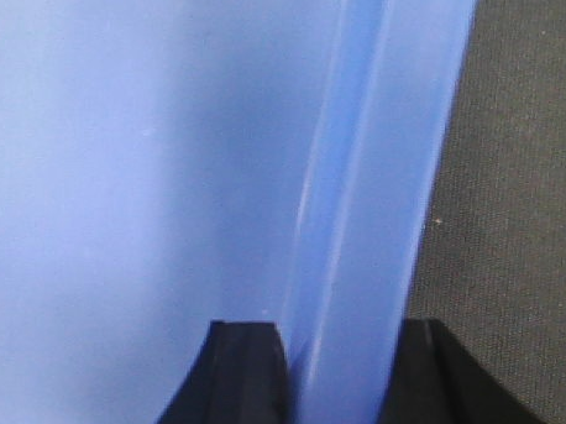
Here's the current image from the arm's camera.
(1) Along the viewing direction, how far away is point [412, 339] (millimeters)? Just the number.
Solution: 100
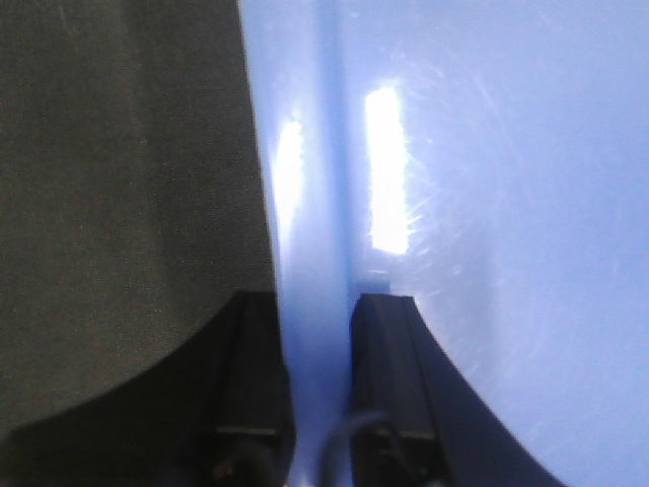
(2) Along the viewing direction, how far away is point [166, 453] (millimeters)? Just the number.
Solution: 59
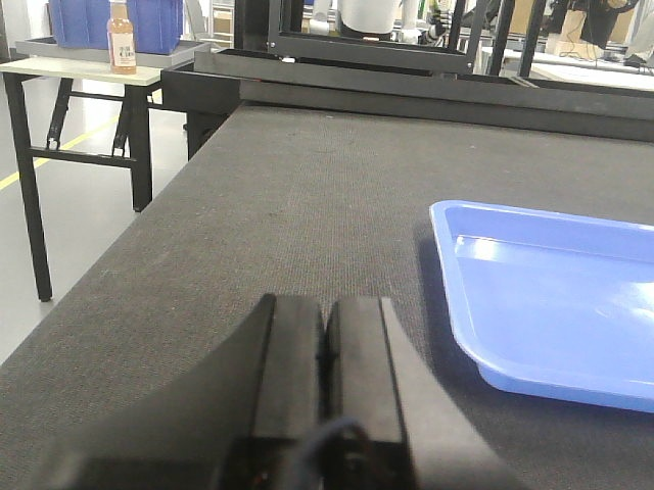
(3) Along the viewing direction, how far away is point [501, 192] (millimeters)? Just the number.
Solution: 652
